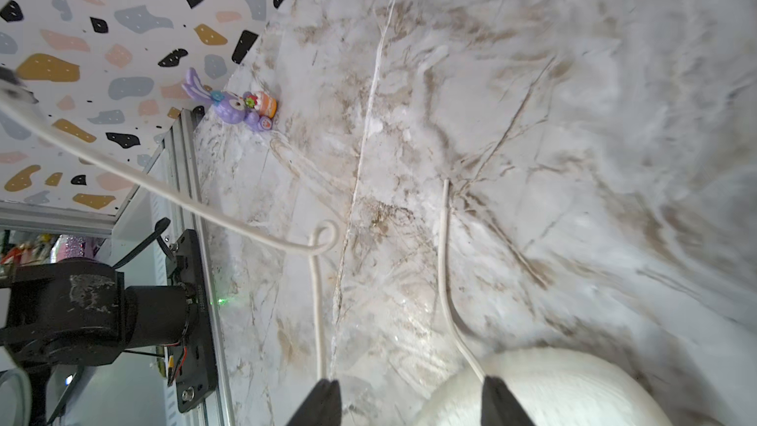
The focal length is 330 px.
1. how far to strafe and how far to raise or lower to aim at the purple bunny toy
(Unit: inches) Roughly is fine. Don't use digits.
left by eight inches, then up by zero inches
